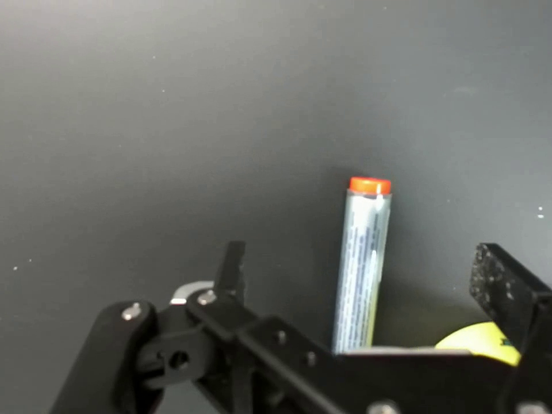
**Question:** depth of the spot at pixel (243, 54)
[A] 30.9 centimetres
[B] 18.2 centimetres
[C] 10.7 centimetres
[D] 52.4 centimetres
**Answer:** B

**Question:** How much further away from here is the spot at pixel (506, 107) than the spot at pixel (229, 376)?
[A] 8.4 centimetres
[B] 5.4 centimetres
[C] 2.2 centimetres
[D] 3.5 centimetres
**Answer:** A

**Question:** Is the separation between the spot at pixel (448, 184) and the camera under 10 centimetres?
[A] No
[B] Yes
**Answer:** A

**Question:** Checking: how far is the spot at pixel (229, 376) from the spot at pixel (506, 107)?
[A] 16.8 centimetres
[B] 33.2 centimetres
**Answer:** A

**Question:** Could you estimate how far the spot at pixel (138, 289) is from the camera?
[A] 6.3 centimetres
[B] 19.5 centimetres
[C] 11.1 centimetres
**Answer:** B

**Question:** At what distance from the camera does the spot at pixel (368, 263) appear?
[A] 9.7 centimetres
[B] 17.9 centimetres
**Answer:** B

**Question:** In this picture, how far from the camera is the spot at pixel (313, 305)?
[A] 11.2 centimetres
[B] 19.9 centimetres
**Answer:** B

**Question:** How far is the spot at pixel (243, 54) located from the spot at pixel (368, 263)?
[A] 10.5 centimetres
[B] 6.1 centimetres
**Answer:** A

